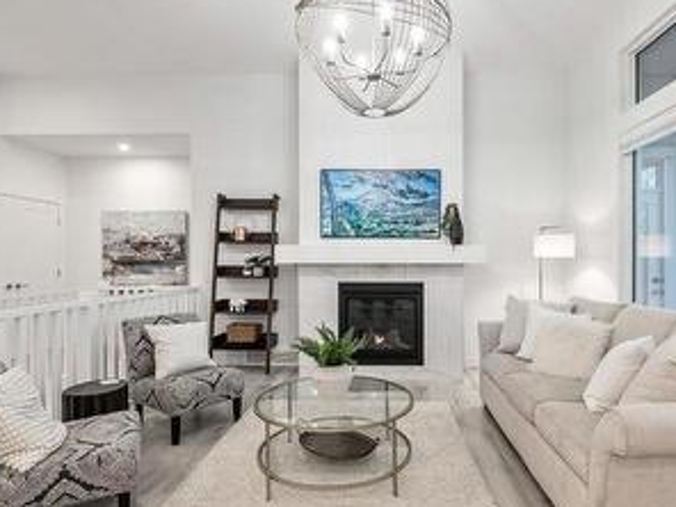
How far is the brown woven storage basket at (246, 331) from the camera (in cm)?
495.3
